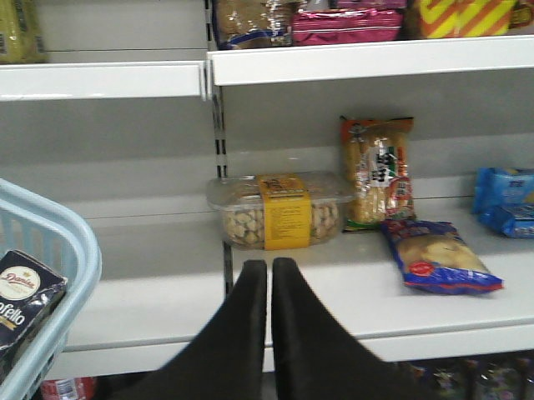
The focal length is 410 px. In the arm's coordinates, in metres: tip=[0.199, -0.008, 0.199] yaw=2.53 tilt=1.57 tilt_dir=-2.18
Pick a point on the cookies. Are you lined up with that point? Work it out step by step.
Cookies: at (24, 302)
Where the gripper would land if it went straight down: below the picture
Error right in the picture ≈ -0.145 m
Error up in the picture ≈ 0.108 m
Picture right, in the arm's axes = (cos(yaw), sin(yaw)) = (cos(2.53), sin(2.53)) = (-0.819, 0.574)
Picture up, in the arm's axes = (-sin(yaw), cos(yaw)) = (-0.574, -0.819)
Move = error right · picture right + error up · picture up = -0.145 · (-0.819, 0.574) + 0.108 · (-0.574, -0.819) = (0.057, -0.172) m
Target = tip + move = (0.199, -0.008) + (0.057, -0.172) = (0.256, -0.180) m
Distance to move = √(0.057² + (-0.172)²) = 0.181 m
Lined up (within 0.02 m)? 0.181 ≥ 0.02, so no
